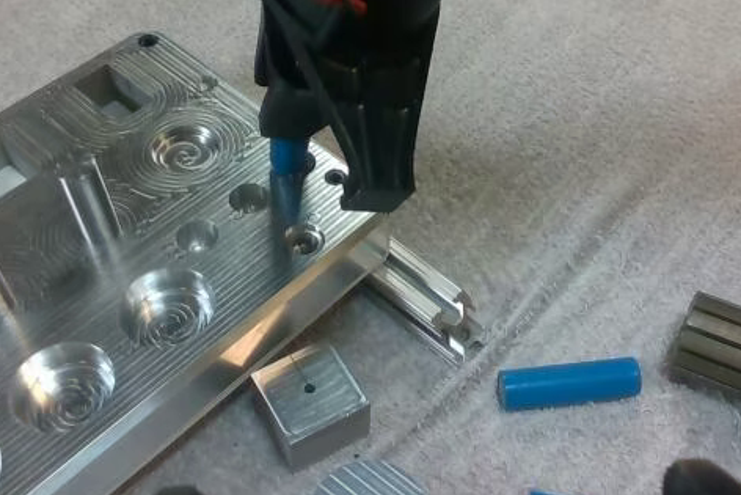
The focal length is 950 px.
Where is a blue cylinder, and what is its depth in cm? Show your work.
Location: (614, 377)
Opposite edges: (497, 391), (640, 376)
Apparent size = sqrt((640 - 497)**2 + (391 - 376)**2) = 144 px
True size ~ 6.6 cm
Distance from the camera = focal length * true size / apparent size = 950 * 6.6 / 144 = 43.5 cm
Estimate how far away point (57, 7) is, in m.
0.617
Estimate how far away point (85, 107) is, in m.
0.482
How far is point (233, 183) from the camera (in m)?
0.452
